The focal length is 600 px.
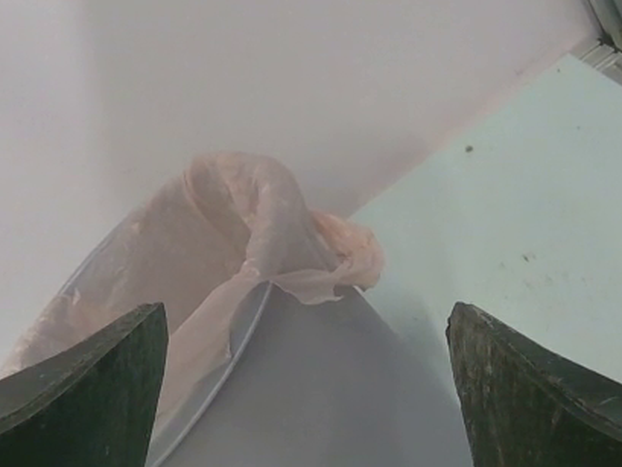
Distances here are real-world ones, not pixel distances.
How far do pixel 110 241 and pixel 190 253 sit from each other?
0.059 meters

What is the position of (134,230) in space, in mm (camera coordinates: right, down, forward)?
(-127, -2, 428)

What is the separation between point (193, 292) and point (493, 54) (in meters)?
0.461

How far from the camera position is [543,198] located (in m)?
0.559

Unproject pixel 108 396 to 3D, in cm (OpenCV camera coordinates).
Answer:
(-3.7, 3.0, 10.7)

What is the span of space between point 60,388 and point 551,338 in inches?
17.00

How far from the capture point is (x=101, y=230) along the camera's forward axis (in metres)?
0.750

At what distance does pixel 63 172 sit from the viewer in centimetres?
70.4

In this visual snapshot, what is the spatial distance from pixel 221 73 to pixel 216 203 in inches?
12.28

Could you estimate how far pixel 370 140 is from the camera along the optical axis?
0.731 metres

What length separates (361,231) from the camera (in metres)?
0.336

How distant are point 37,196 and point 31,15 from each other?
212 mm

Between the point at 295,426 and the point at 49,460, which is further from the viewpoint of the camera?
the point at 295,426

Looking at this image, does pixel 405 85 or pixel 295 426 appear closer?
pixel 295 426

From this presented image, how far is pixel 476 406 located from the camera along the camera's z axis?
12.6 centimetres

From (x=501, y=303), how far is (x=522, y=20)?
13.82 inches

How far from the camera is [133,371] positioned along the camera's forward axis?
12.1 cm

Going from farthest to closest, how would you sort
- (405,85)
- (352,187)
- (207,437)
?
(352,187) > (405,85) > (207,437)

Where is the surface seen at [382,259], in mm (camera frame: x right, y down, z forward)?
(40, 15, 337)

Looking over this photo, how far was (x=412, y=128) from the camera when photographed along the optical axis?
0.729 m

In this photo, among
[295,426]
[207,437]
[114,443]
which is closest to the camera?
[114,443]

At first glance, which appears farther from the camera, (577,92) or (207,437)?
(577,92)

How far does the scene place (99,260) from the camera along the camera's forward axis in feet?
1.416
